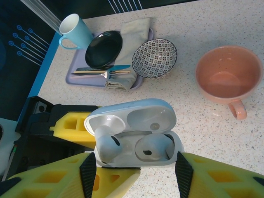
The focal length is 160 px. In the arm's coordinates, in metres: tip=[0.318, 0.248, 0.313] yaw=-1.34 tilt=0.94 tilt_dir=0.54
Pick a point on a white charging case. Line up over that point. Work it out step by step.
White charging case: pixel (136, 124)
Where the gripper would land: (145, 162)
Gap right in the picture ≈ -0.001 m
Gap up in the picture ≈ 0.023 m
Picture right, in the arm's axes = (cos(yaw), sin(yaw)) = (cos(-1.34), sin(-1.34)) = (0.229, -0.973)
Picture up, in the arm's axes = (-sin(yaw), cos(yaw)) = (0.973, 0.229)
Move = gap right · picture right + gap up · picture up = -0.001 · (0.229, -0.973) + 0.023 · (0.973, 0.229) = (0.022, 0.006) m
Goal = tip + move = (0.318, 0.248) + (0.022, 0.006) = (0.340, 0.254) m
Distance to move = √(0.022² + 0.006²) = 0.023 m
Lined up before moving (within 0.02 m)? 0.023 ≥ 0.02, so no
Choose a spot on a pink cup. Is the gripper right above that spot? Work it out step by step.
Pink cup: pixel (227, 76)
Where the gripper would land: (145, 162)
Gap right in the picture ≈ 0.113 m
Gap up in the picture ≈ 0.196 m
Picture right, in the arm's axes = (cos(yaw), sin(yaw)) = (cos(-1.34), sin(-1.34)) = (0.229, -0.973)
Picture up, in the arm's axes = (-sin(yaw), cos(yaw)) = (0.973, 0.229)
Move = gap right · picture right + gap up · picture up = 0.113 · (0.229, -0.973) + 0.196 · (0.973, 0.229) = (0.217, -0.065) m
Goal = tip + move = (0.318, 0.248) + (0.217, -0.065) = (0.535, 0.183) m
Distance to move = √(0.217² + (-0.065)²) = 0.227 m
Lined up (within 0.02 m)? 0.227 ≥ 0.02, so no
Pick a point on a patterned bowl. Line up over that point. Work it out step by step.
Patterned bowl: pixel (154, 57)
Where the gripper would land: (145, 162)
Gap right in the picture ≈ -0.051 m, ignoring height (the point only appears right of the landing spot because of the viewpoint)
Gap up in the picture ≈ 0.291 m
Picture right, in the arm's axes = (cos(yaw), sin(yaw)) = (cos(-1.34), sin(-1.34)) = (0.229, -0.973)
Picture up, in the arm's axes = (-sin(yaw), cos(yaw)) = (0.973, 0.229)
Move = gap right · picture right + gap up · picture up = -0.051 · (0.229, -0.973) + 0.291 · (0.973, 0.229) = (0.271, 0.116) m
Goal = tip + move = (0.318, 0.248) + (0.271, 0.116) = (0.589, 0.364) m
Distance to move = √(0.271² + 0.116²) = 0.295 m
Lined up before moving (within 0.02 m)? 0.295 ≥ 0.02, so no
